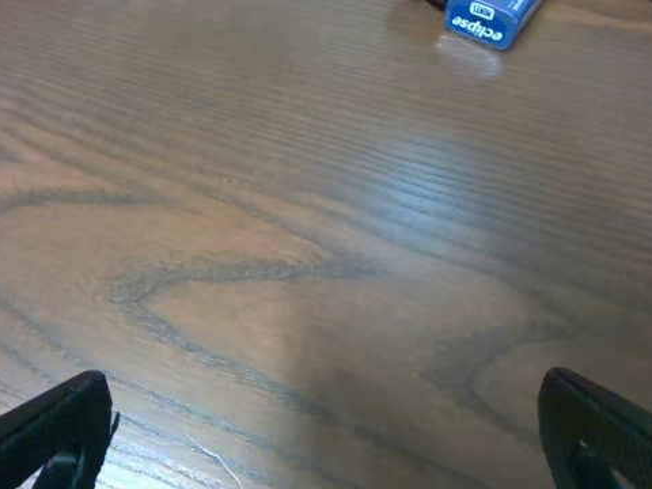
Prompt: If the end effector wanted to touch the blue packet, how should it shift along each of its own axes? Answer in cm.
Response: right by 9.0; up by 8.2; forward by 18.9

